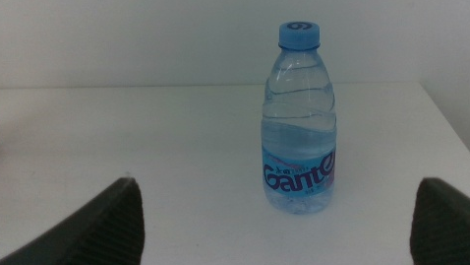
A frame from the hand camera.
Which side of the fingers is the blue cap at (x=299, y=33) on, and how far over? 27 mm to the right
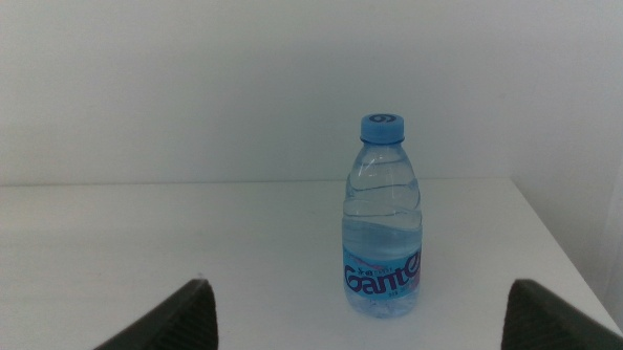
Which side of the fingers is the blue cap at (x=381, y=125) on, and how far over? 26 mm to the right
